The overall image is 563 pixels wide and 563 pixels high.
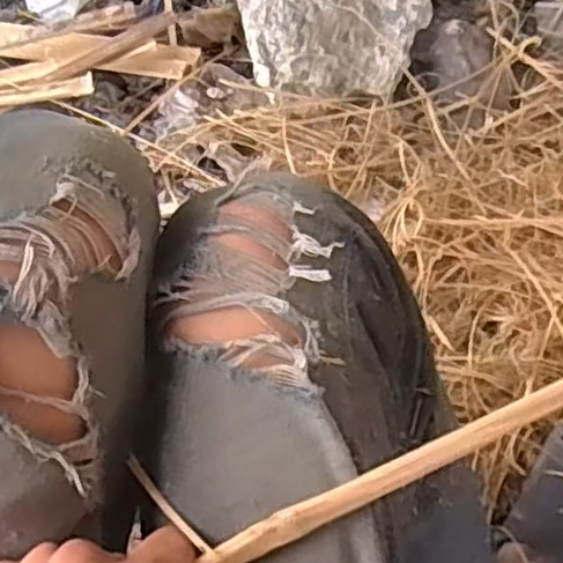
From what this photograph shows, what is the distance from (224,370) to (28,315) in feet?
0.295

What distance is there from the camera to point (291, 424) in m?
0.357

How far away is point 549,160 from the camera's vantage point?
2.892 feet

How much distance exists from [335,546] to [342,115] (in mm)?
602

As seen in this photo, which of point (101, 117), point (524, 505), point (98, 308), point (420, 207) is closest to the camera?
point (98, 308)

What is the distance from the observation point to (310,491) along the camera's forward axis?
1.167ft

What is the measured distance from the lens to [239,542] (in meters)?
0.342

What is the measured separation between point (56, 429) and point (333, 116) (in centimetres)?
60.7

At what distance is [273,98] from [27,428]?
61.0cm

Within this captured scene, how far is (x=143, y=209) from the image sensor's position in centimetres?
37.9

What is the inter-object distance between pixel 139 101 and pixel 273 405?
2.131ft

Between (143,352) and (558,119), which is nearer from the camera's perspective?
(143,352)

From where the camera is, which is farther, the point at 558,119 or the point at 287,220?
the point at 558,119

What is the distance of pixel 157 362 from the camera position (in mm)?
389

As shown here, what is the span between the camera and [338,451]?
35.6 centimetres

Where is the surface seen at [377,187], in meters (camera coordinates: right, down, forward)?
(0.102, -0.101, 0.862)

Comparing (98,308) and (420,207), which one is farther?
(420,207)

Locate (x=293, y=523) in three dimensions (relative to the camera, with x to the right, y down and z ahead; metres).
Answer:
(0.004, 0.101, 0.346)

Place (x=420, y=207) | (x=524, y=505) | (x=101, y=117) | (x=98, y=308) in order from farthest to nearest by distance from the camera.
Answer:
(x=101, y=117) → (x=420, y=207) → (x=524, y=505) → (x=98, y=308)

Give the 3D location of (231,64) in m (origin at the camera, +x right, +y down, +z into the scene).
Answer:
(-0.061, -0.267, 0.964)

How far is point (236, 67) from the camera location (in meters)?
0.970

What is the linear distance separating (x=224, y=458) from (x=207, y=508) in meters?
0.022

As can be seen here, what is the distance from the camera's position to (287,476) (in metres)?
0.357
